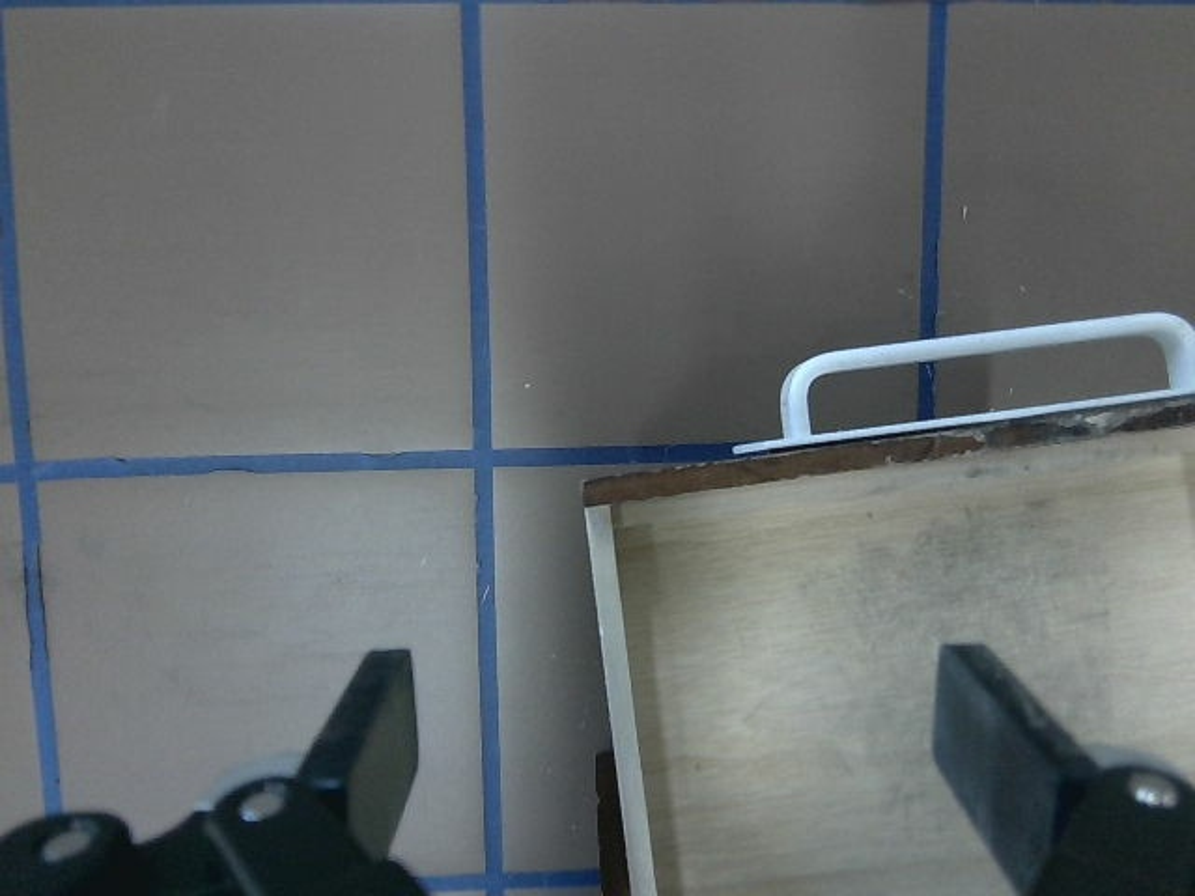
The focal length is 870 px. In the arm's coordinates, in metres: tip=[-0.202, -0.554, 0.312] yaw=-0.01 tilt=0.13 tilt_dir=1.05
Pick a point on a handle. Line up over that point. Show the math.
Handle: at (1167, 331)
Going straight down, the gripper lands at: (626, 510)
Gap right in the image: about 0.211 m
Gap up in the image: about 0.064 m
Image right, in the arm's axes = (cos(yaw), sin(yaw)) = (cos(-0.01), sin(-0.01)) = (1.000, -0.010)
Image up, in the arm's axes = (-sin(yaw), cos(yaw)) = (0.010, 1.000)
Move = gap right * image right + gap up * image up = 0.211 * (1.000, -0.010) + 0.064 * (0.010, 1.000) = (0.212, 0.062) m
New position = tip + move = (-0.202, -0.554) + (0.212, 0.062) = (0.010, -0.492) m
Distance to move = sqrt(0.212^2 + 0.062^2) = 0.221 m
Lined up before the move (within 0.02 m)? 0.221 >= 0.02, so no
